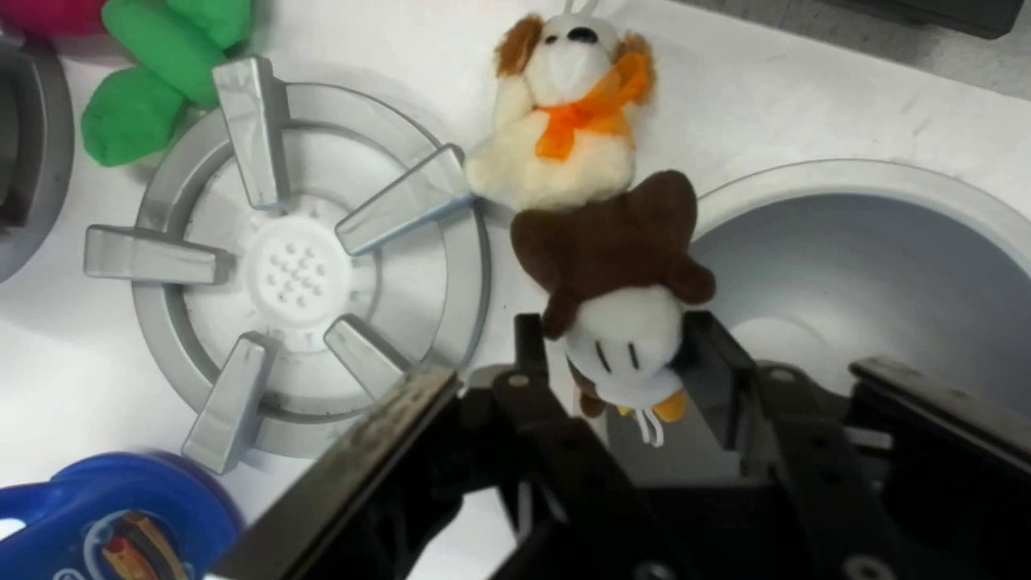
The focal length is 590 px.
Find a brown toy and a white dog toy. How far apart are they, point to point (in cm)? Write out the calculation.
Brown toy: pixel (608, 242), depth: about 15.4 cm
White dog toy: pixel (556, 165), depth: about 16.4 cm
Offset in the image plane: about 2.6 cm
Depth offset = 16.4 - 15.4 = 1.0 cm
Total distance = sqrt(offset in the image plane^2 + depth offset^2) = sqrt(2.6^2 + 1.0^2) = 2.8 cm
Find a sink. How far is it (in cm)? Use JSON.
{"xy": [870, 176], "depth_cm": 19.6}
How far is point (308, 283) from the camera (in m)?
0.206
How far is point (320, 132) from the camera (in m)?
0.214
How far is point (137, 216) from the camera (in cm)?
21.8
